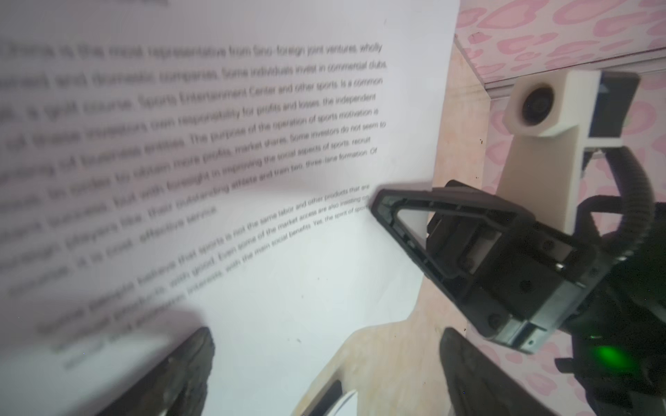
The camera sees the spot at pixel (206, 226) at a depth of 9.4 centimeters.
In this image, the depth of the spot at pixel (307, 193) is roughly 12.6 centimeters.
The Euclidean distance from the spot at pixel (247, 358) to the spot at pixel (371, 244) measures 9.9 centimeters.
